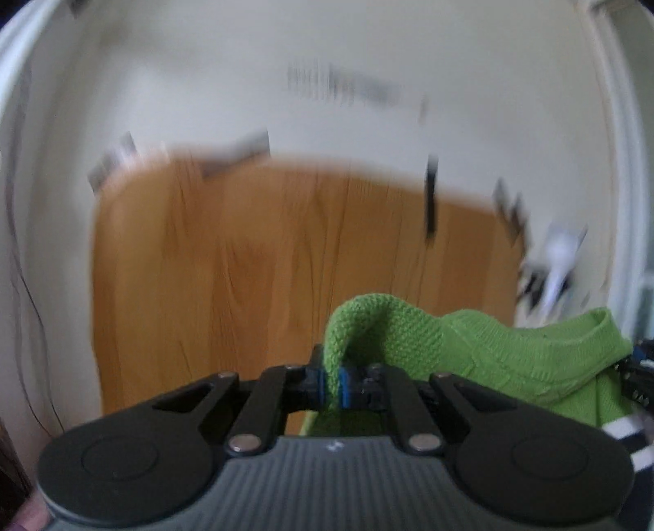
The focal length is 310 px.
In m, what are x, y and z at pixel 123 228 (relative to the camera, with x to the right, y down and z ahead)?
(-0.337, -0.086, 0.407)

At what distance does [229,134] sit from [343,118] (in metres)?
0.180

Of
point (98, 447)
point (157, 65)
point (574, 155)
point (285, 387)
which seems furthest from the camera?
point (574, 155)

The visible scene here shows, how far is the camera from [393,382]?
9.0 centimetres

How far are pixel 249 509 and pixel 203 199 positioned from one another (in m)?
0.449

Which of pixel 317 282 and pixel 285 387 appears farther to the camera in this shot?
pixel 317 282

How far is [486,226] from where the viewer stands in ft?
1.524

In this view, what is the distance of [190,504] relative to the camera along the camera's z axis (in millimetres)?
38

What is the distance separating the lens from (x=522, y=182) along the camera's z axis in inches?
18.41

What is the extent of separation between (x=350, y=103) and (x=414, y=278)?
0.298 m

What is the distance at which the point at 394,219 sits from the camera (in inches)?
17.65

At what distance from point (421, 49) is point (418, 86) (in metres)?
0.091

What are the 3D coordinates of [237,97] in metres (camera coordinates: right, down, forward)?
(-0.151, -0.295, 0.412)

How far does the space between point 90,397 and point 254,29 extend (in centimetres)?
75.4

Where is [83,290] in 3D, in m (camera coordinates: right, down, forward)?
(-0.437, 0.016, 0.409)

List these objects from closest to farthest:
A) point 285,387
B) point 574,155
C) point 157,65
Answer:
point 285,387 < point 157,65 < point 574,155

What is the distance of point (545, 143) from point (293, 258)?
55.2 centimetres

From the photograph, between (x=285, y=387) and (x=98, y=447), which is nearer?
(x=98, y=447)

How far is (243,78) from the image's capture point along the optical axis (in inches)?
16.09

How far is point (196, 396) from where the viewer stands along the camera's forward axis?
0.080 metres

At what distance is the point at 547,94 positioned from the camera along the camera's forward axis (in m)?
0.450

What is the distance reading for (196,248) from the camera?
1.391ft

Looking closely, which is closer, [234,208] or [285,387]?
[285,387]
